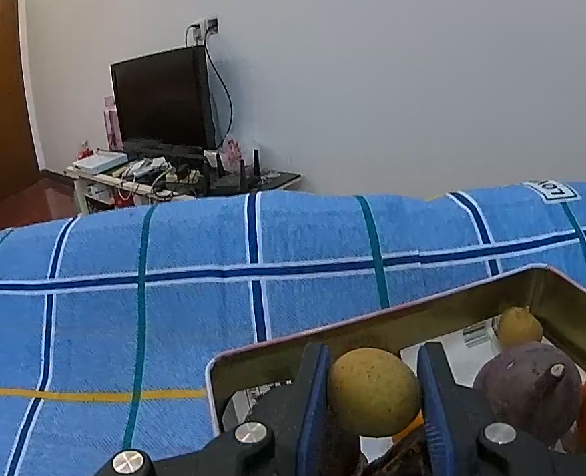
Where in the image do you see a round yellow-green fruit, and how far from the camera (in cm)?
(373, 394), 9.8 cm

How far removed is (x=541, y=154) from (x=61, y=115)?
137.38 inches

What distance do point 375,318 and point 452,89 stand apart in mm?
1074

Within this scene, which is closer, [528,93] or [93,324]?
[93,324]

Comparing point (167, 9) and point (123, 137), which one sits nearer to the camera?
point (167, 9)

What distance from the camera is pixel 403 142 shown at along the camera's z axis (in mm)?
1241

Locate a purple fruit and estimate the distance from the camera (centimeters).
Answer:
[526, 384], 13.2 centimeters

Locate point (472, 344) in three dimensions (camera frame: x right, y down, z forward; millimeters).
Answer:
(101, 61, 213)

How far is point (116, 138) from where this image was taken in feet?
7.280

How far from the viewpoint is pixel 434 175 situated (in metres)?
1.213

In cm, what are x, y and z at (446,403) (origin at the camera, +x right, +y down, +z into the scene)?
(3.4, 3.8, 8.3)

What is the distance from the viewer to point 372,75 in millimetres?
1216

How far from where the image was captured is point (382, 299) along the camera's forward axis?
244mm

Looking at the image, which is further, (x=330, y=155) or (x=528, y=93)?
(x=330, y=155)

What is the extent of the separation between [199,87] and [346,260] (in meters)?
1.508

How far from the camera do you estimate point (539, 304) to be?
217 millimetres

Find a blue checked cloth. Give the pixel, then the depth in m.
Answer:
(99, 324), 0.246 m

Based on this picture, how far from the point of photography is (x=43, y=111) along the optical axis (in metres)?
3.304

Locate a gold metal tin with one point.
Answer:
(433,307)

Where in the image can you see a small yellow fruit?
[520,327]

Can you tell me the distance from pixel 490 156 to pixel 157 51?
166.1 cm

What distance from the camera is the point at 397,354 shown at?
21.2 cm
